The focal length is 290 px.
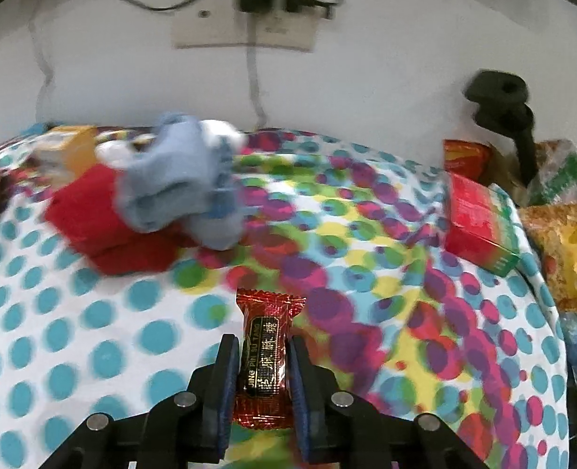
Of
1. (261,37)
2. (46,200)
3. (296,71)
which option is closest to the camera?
(46,200)

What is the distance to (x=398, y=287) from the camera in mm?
187

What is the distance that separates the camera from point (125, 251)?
163 mm

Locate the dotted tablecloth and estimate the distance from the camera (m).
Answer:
[42,351], 0.123 m

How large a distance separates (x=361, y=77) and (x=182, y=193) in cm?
28.2

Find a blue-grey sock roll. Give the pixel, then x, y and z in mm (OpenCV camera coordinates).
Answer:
(179, 186), at (-52, -24, 131)

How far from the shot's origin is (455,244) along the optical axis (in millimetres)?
224

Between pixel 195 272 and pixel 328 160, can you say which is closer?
pixel 195 272

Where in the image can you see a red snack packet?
(266, 360)

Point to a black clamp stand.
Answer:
(504, 106)

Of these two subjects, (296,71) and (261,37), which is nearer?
(261,37)

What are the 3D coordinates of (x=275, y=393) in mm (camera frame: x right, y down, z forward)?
(-4, 61, 99)

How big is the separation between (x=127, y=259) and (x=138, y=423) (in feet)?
0.42

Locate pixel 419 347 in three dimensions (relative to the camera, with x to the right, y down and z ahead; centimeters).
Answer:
(8.5, 6.8, 16.0)

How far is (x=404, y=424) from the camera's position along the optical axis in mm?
66

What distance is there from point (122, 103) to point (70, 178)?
0.875 ft

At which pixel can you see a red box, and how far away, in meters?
[480, 221], 0.222 meters

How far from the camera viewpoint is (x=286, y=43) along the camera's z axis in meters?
0.29

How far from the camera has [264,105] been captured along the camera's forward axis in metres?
0.35

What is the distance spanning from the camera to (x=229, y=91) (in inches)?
13.39

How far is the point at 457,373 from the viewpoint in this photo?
0.15 meters
